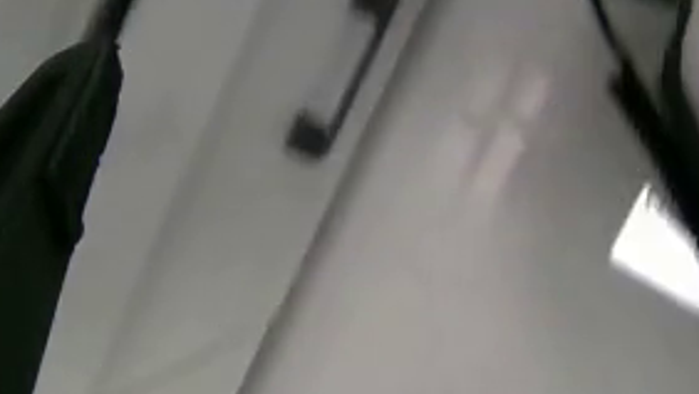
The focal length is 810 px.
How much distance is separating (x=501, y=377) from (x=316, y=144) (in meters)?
0.284

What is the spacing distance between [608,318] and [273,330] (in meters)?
0.239

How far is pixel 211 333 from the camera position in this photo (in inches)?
15.43

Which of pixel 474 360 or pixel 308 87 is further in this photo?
pixel 474 360

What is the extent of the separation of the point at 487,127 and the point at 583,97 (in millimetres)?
70

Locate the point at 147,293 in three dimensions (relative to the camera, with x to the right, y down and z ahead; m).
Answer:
(-0.077, 0.036, 0.320)

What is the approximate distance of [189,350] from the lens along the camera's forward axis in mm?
381

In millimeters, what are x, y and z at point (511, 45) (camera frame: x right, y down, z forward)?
(114, -106, 561)

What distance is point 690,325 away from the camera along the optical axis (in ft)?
1.773

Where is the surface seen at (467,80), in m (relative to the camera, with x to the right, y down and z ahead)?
(0.084, -0.083, 0.574)

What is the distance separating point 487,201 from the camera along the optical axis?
57.7cm

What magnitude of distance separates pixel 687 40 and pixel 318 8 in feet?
0.551

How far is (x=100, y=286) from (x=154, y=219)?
0.097ft

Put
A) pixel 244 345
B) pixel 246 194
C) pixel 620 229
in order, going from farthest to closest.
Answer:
pixel 620 229
pixel 244 345
pixel 246 194

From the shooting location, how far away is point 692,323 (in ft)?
1.770

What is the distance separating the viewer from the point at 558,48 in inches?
21.66

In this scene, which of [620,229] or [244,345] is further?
[620,229]

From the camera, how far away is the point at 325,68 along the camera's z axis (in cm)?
35.1

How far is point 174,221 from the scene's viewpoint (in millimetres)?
307

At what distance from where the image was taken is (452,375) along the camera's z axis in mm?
598

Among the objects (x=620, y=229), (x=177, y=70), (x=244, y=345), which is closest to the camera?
(x=177, y=70)

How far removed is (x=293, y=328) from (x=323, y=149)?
13.3cm
